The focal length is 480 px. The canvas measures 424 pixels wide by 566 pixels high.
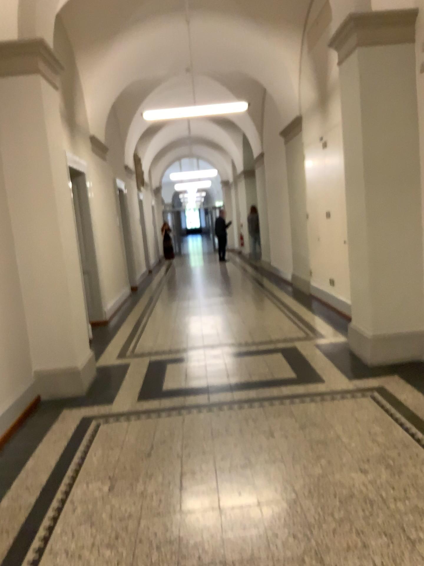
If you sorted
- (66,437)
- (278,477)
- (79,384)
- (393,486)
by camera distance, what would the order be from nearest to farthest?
1. (393,486)
2. (278,477)
3. (66,437)
4. (79,384)

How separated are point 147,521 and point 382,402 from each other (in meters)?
1.99

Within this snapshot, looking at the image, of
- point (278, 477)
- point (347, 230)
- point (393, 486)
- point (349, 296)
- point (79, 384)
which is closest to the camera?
point (393, 486)

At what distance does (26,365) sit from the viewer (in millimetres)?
4047

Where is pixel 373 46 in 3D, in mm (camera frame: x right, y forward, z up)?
(1369, 4066, 2003)

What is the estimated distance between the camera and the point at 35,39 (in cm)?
392

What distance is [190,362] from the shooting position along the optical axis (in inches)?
188

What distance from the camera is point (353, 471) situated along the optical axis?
8.65ft

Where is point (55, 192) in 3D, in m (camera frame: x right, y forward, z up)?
(-1.35, 4.08, 0.76)

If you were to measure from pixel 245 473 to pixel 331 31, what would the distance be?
4013 mm

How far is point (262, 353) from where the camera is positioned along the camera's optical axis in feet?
16.1

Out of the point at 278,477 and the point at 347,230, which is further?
the point at 347,230

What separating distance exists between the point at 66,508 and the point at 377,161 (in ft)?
11.7

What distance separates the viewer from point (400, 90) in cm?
411

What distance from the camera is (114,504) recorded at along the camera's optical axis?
2.51 meters

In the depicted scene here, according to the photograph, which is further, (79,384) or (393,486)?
(79,384)

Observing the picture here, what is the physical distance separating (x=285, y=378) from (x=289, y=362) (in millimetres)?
418

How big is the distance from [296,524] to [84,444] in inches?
64.0

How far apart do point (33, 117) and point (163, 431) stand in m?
2.76

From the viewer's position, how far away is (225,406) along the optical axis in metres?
3.70

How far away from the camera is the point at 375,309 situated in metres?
4.40

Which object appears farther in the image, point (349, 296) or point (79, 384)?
point (349, 296)

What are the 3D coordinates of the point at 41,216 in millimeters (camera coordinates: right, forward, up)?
(-1462, 4074, 552)
